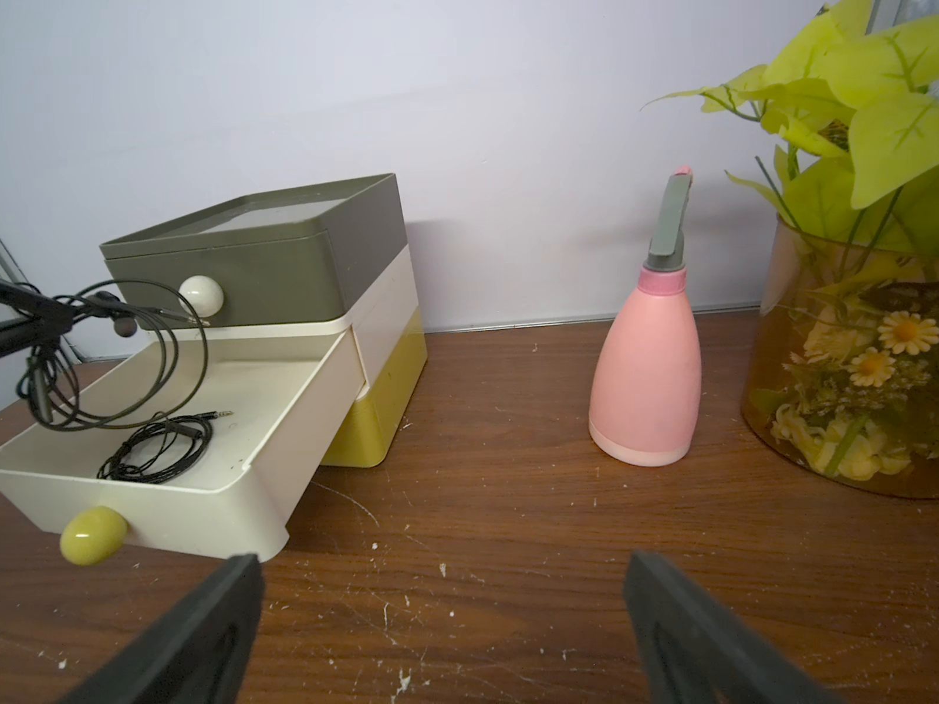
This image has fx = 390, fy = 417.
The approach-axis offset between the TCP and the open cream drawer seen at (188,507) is 9.5 cm.
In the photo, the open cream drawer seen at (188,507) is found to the left of the gripper.
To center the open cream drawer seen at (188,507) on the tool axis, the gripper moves 13.4 cm left and 7.9 cm down.
